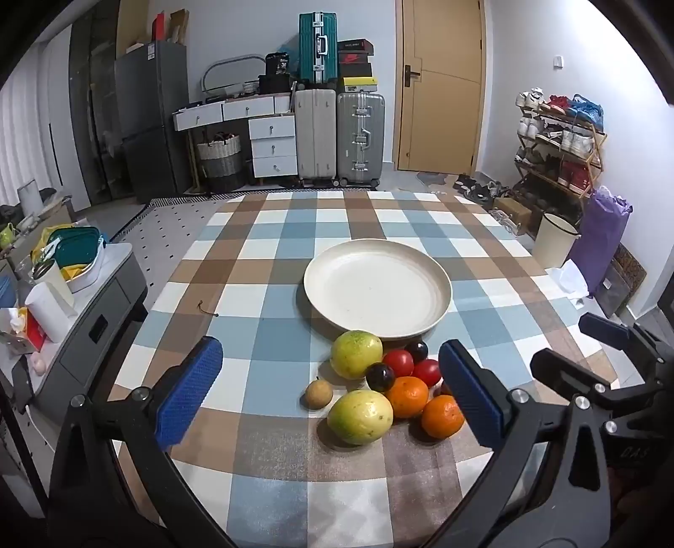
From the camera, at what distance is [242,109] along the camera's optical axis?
1.974 metres

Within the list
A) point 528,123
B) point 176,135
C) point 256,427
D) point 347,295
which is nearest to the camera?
point 256,427

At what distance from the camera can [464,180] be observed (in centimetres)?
243.1

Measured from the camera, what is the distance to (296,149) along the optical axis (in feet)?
7.184

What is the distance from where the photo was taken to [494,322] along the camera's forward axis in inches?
13.96

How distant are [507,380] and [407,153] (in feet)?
10.422

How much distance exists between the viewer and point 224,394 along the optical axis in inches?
10.51

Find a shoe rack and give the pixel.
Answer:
(560, 139)

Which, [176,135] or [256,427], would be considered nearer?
[256,427]

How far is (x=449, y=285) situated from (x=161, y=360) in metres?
0.450

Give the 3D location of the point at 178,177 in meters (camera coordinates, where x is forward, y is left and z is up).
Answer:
(2.281, 1.587, 0.914)

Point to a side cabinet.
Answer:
(97, 304)

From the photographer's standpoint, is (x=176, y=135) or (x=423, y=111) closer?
(x=176, y=135)

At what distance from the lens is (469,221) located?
64.6 cm

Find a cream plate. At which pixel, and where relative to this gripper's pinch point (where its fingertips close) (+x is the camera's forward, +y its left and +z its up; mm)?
[438, 280], offset (283, -185, 7)

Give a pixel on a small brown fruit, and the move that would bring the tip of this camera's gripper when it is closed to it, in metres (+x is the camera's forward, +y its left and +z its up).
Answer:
(318, 393), offset (0.120, 0.012, -0.102)

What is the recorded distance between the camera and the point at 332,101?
1.895m

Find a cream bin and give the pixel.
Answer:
(554,247)

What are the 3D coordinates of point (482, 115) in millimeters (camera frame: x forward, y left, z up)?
(2560, -1996, 1951)

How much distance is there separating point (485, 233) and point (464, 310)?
32.6cm

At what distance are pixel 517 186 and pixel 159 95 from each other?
345.1cm

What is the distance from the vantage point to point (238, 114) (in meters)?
1.998
